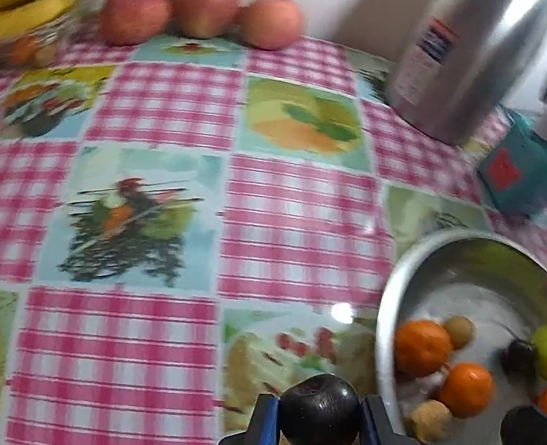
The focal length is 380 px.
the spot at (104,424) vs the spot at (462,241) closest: The spot at (104,424).
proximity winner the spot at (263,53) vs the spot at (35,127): The spot at (35,127).
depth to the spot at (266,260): 23.7 centimetres.
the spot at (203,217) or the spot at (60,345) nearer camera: The spot at (60,345).
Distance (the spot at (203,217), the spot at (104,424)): 14.2 centimetres.
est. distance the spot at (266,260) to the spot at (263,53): 26.8 centimetres.
